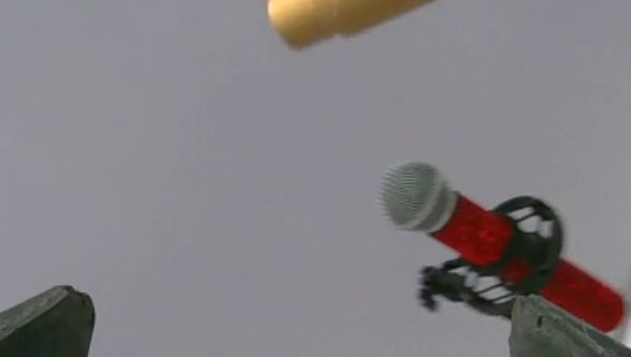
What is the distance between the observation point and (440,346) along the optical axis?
75.1cm

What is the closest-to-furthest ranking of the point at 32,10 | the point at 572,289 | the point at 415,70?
1. the point at 572,289
2. the point at 32,10
3. the point at 415,70

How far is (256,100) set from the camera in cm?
71.6

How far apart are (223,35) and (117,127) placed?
136 mm

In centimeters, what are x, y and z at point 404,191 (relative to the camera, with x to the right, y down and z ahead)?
(6.2, 1.0, 50.5)

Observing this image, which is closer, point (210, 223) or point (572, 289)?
point (572, 289)

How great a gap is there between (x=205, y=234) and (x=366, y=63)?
243 mm

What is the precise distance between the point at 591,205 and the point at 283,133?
371 millimetres

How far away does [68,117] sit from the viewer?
0.66 meters

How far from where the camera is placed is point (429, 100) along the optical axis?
0.77 meters

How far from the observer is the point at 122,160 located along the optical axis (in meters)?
0.67

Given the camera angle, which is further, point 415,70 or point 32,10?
point 415,70

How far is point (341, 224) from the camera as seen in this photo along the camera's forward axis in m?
0.73

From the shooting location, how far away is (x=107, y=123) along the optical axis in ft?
2.21

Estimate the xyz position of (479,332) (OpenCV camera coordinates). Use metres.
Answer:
(0.177, 0.167, 0.766)

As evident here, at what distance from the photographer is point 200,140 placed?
2.284 feet

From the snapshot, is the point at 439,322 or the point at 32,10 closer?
the point at 32,10

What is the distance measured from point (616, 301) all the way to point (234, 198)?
356mm

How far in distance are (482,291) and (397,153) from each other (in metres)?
0.24

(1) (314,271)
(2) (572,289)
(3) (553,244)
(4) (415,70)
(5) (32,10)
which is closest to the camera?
(3) (553,244)

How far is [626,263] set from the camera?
828mm

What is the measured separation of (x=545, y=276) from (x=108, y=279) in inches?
15.22

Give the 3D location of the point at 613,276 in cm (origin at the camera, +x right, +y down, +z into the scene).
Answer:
(34.5, 11.4, 82.1)
